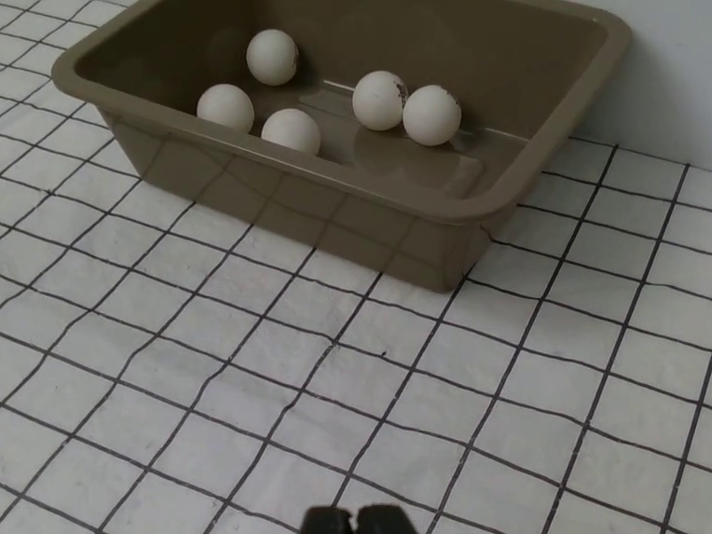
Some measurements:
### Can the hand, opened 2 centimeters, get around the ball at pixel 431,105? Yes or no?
No.

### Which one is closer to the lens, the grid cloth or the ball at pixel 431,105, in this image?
grid cloth

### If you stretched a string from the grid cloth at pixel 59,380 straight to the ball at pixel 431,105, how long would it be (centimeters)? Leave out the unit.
31.2

